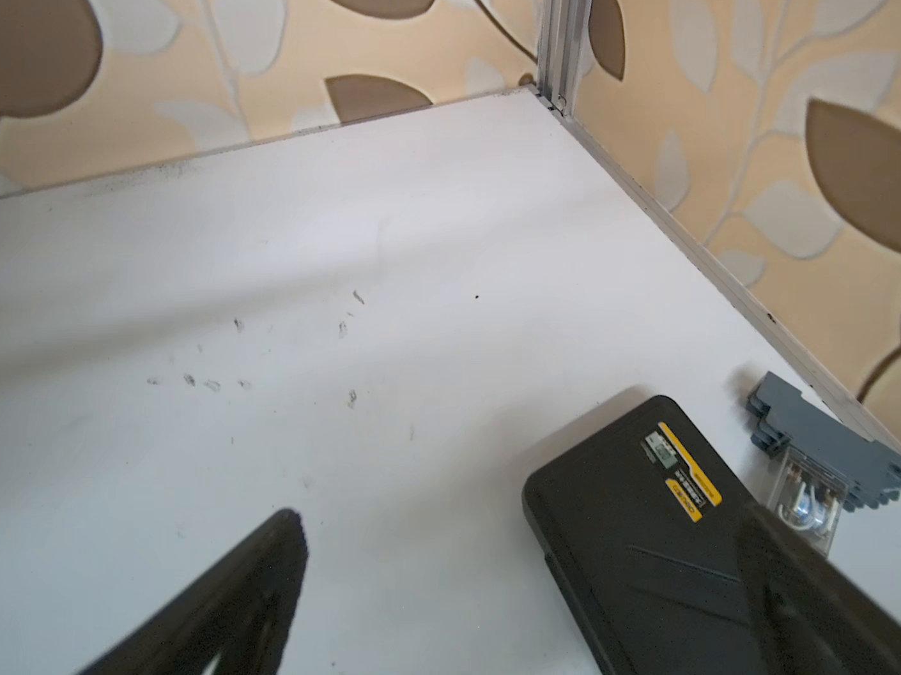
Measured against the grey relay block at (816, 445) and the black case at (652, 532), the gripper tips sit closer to the black case.
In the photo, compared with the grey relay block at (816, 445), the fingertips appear lower.
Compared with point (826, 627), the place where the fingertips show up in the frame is higher.
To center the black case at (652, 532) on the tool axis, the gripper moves 0.063 m to the right and 0.090 m down.
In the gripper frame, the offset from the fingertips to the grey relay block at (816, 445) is 0.162 m to the right, 0.084 m down and 0.110 m forward.
